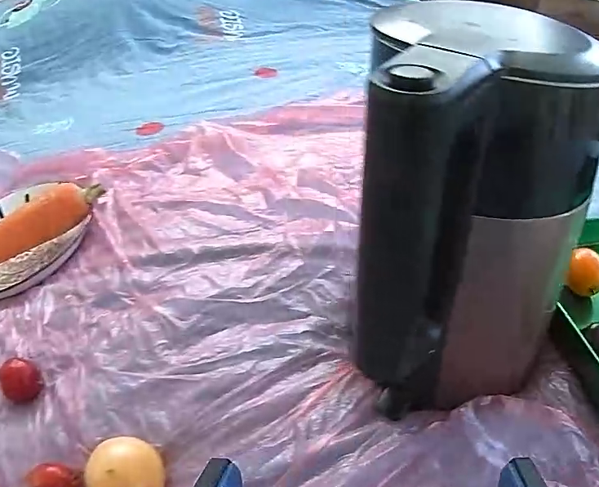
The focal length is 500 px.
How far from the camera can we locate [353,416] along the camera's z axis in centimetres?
30.5

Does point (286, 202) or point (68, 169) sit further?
point (68, 169)

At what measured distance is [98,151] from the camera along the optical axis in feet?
1.953

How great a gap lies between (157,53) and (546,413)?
1.017m

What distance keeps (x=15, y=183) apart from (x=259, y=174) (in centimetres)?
34.1

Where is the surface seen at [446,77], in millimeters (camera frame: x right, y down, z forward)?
(47, -58, 158)

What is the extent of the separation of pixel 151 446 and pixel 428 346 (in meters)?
0.182

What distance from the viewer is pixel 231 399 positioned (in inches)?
12.73

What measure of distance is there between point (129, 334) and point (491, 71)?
1.027 ft

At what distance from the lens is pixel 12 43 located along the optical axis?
3.294 feet

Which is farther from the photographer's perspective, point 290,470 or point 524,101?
point 290,470

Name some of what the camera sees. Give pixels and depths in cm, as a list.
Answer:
- pale grapefruit (125, 476): 25.8 cm
- pink plastic sheet (282, 243): 42.6 cm

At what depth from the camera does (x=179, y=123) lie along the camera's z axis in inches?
27.05

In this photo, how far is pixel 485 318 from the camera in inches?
10.46

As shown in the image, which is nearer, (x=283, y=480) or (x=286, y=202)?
(x=283, y=480)

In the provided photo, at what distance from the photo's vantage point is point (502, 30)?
0.213 m

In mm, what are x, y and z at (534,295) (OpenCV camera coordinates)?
(132, 26, 261)

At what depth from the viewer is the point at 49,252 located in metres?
0.465
